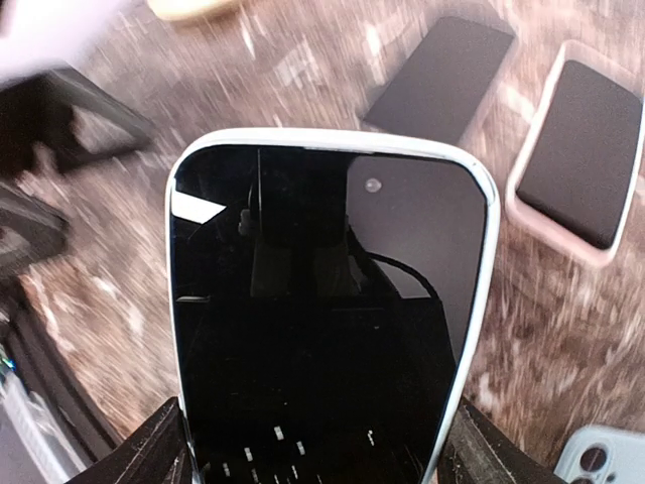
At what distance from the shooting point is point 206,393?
2.81 inches

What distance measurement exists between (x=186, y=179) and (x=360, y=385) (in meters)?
0.06

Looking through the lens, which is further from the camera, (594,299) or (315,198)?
(594,299)

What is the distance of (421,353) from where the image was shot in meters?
0.07

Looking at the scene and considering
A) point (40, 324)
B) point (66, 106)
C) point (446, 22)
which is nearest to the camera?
point (66, 106)

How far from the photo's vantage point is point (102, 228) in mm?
267

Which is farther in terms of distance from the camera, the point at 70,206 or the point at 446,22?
the point at 70,206

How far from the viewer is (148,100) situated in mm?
304

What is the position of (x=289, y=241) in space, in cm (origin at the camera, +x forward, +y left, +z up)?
(6.3, 0.4, 0.0)

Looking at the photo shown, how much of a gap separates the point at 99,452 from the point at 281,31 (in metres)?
0.39

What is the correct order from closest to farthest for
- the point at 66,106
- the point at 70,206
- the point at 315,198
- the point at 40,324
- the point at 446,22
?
the point at 315,198 → the point at 66,106 → the point at 446,22 → the point at 40,324 → the point at 70,206

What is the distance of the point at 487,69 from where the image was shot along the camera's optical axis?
19.6 cm

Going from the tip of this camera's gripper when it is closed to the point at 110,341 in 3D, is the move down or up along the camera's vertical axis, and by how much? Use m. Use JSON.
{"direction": "down", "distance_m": 0.024}

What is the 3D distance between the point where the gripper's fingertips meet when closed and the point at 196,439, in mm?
35

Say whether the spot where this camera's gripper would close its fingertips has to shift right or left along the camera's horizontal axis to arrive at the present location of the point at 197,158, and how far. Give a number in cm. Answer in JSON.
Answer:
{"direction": "left", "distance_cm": 2.2}

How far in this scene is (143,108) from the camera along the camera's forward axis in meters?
0.30

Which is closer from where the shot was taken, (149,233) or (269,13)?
(149,233)

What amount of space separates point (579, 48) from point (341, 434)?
31.5cm

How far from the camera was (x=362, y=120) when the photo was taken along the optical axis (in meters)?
0.21

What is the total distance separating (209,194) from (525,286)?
0.562 ft

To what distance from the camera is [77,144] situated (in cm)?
15.2

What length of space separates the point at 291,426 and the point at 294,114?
0.22 metres

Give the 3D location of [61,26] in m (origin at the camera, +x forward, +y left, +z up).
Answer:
(0.389, 0.417, 0.359)

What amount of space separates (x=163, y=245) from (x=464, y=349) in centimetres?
22.5

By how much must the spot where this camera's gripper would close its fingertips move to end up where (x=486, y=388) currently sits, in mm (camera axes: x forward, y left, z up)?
(60, -90, -24)

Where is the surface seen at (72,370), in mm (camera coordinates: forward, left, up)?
(232, 206, -109)

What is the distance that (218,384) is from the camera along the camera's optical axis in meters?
0.07
